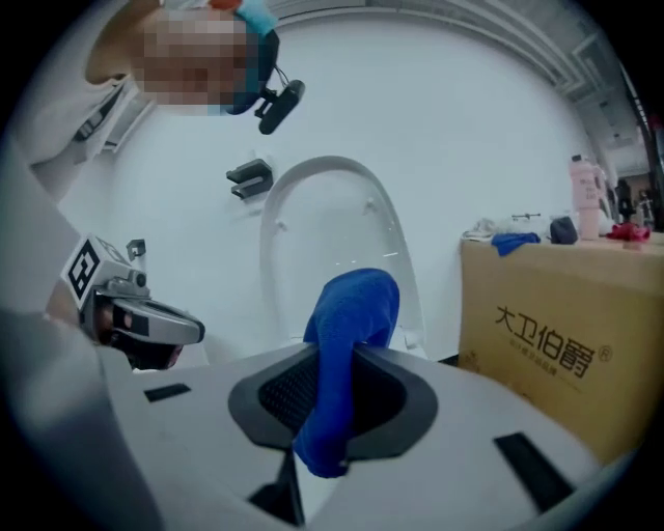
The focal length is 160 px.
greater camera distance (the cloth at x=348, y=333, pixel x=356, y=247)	Pixel x=356, y=247
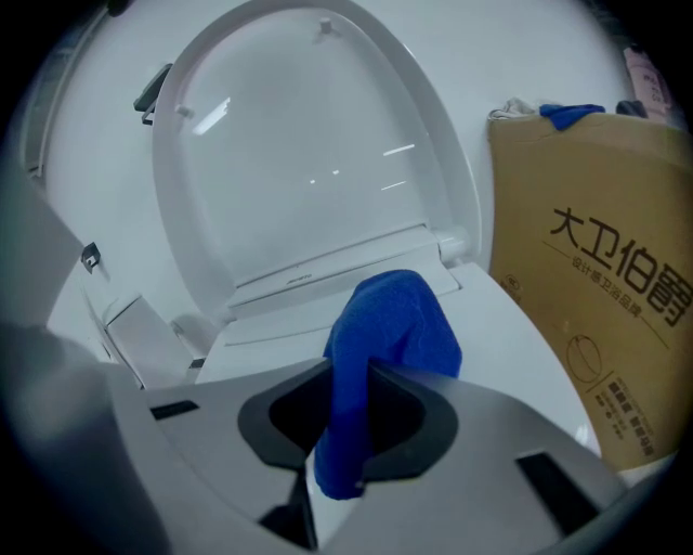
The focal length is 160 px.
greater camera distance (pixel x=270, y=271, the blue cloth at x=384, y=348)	Pixel x=270, y=271
